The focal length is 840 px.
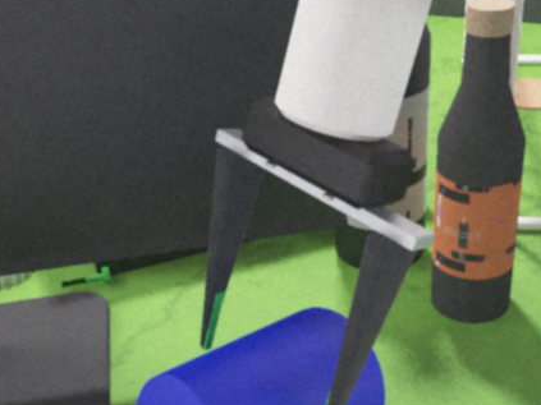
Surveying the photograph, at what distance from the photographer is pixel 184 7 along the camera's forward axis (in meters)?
0.481

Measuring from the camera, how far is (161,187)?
534 mm

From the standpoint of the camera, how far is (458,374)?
564mm

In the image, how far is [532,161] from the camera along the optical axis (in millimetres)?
825

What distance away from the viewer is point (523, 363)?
56.9 centimetres

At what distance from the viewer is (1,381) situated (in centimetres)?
57.7

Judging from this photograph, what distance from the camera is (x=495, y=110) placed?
0.537 meters

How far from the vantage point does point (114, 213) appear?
0.538 m

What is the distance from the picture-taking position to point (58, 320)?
634mm
